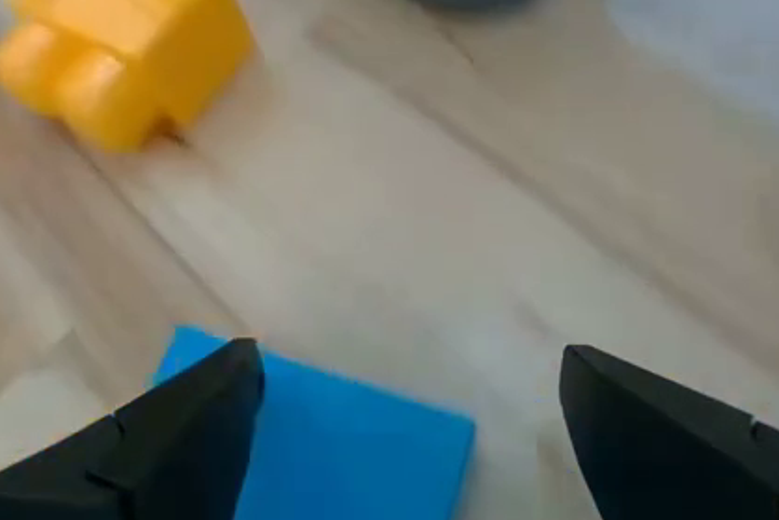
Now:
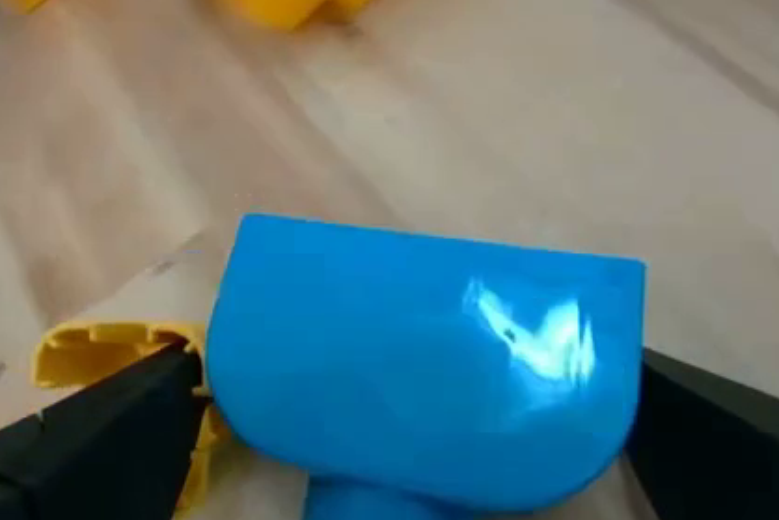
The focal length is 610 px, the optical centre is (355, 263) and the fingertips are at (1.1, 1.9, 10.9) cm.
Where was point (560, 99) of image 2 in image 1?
[353, 186]
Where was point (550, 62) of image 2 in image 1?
[344, 155]
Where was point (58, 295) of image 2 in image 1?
out of view
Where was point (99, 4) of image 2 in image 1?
out of view
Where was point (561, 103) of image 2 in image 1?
[355, 189]
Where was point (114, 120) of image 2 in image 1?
out of view
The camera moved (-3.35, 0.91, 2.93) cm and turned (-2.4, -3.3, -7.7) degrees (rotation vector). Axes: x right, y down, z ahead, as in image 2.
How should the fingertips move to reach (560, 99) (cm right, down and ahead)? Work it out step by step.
Same point in image 1: (353, 186)
Lens distortion: small
Corrected for the turn = (353, 186) rotated by (2.4, 3.3, 7.7) degrees = (400, 163)
Parallax in x = 400 - 560 = -160 px
Pixels from centre = 400 - 355 = 45 px
Depth = (focal length * move right - pixels from centre * move ahead) / parallax = (610 * (-3.35) - 45 * 2.93) / (-160) = (-2043.5 - 131.85) / (-160) = -2175.35 / (-160) = 13.6 cm
Right of the camera = (x - centre x) * depth / focal length = (560 - 355) * 13.6 / 610 = 4.6 cm
Down from the camera = (y - centre y) * depth / focal length = (99 - 263) * 13.6 / 610 = -3.7 cm
From the fingertips = (right, down, depth) - fingertips = (4.6, -3.7, 13.6) - (1.1, 1.9, 10.9) = (3.5, -5.6, 2.7) cm
Is that point where the fingertips would close? no
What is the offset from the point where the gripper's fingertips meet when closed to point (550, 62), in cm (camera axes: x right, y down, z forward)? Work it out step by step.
Same point in image 1: (344, 155)
Lens distortion: small
Corrected for the turn = (344, 155) rotated by (2.4, 3.3, 7.7) degrees = (396, 130)
Parallax in x = 396 - 550 = -154 px
Pixels from centre = 396 - 355 = 41 px
Depth = (focal length * move right - pixels from centre * move ahead) / parallax = (610 * (-3.35) - 41 * 2.93) / (-154) = (-2043.5 - 120.13) / (-154) = -2163.63 / (-154) = 14.0 cm
Right of the camera = (x - centre x) * depth / focal length = (550 - 355) * 14.0 / 610 = 4.5 cm
Down from the camera = (y - centre y) * depth / focal length = (62 - 263) * 14.0 / 610 = -4.6 cm
From the fingertips = (right, down, depth) - fingertips = (4.5, -4.6, 14.0) - (1.1, 1.9, 10.9) = (3.4, -6.5, 3.1) cm
Is that point where the fingertips would close? no
